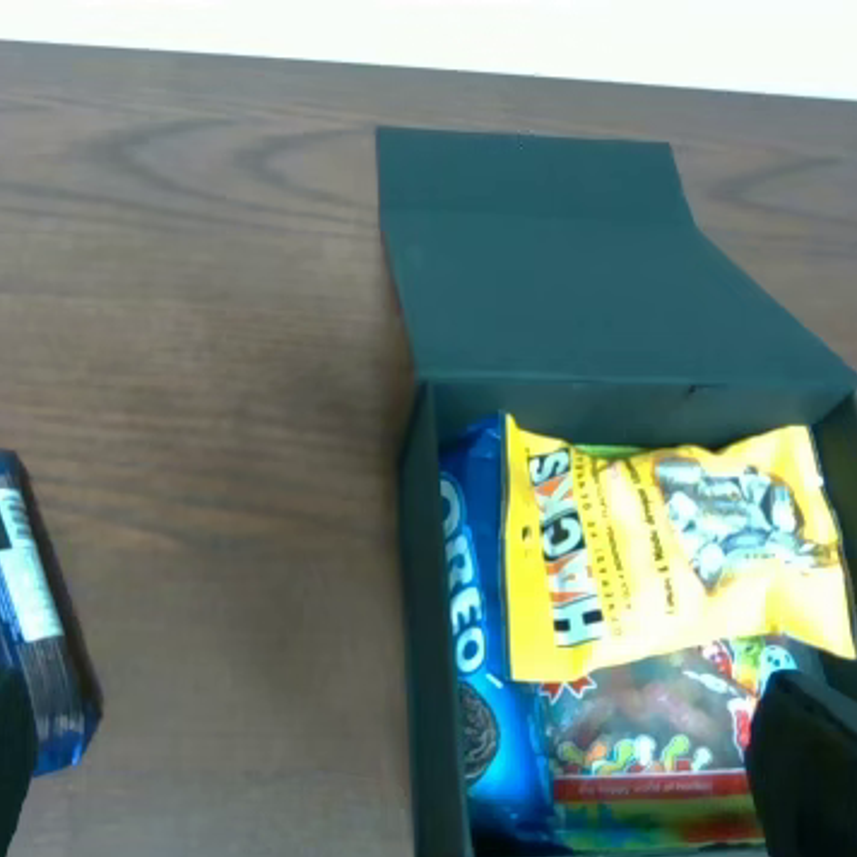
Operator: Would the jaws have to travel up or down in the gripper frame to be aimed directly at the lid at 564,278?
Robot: down
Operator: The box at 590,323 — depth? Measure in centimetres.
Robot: 37.1
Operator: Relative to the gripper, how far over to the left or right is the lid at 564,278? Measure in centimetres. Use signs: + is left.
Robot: -9.4
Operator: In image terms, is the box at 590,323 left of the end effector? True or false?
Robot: False.
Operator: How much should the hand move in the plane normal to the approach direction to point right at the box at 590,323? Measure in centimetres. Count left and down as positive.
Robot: (-9.7, 4.4)
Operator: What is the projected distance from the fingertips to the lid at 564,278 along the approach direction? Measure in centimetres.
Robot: 33.9
